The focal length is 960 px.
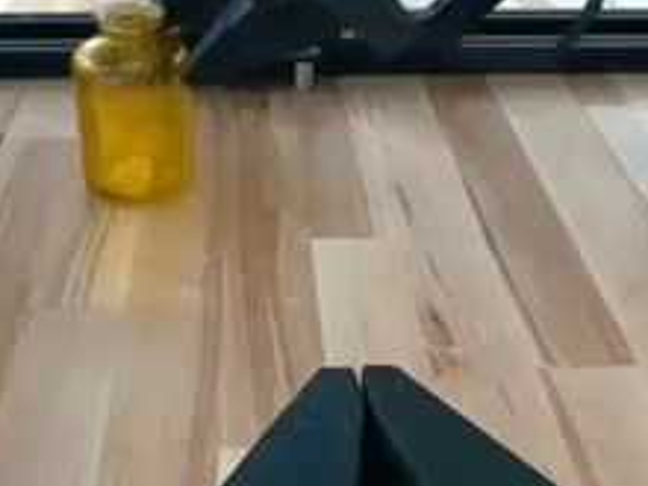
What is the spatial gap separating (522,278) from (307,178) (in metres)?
0.141

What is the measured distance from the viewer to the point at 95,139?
0.499m

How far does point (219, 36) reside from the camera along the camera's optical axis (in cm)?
45.4

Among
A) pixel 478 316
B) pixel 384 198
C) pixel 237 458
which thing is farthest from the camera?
pixel 384 198

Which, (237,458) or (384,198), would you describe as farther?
(384,198)

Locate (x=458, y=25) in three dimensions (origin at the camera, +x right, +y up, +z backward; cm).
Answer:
(9.0, 14.8, -65.2)

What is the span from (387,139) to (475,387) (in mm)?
222

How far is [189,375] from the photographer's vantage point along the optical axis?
1.298ft

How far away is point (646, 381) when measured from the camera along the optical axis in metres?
0.402

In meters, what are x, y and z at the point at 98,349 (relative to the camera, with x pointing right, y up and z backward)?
(-0.098, -0.046, -0.408)

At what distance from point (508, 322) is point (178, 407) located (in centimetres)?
15.3

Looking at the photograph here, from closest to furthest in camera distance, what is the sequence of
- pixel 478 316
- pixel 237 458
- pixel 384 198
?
pixel 237 458 < pixel 478 316 < pixel 384 198

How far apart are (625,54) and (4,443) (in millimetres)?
499

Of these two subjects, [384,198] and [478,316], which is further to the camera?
[384,198]

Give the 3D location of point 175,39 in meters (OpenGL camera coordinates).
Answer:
(-0.079, 0.107, -0.502)

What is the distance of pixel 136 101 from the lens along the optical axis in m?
0.488

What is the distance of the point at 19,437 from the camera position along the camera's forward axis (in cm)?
36.2

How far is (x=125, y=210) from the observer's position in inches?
19.79

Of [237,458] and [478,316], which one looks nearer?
[237,458]

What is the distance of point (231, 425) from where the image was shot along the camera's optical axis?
0.371m

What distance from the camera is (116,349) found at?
0.409 meters

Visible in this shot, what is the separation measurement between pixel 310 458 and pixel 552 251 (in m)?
0.419

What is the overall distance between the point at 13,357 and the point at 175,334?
0.070m
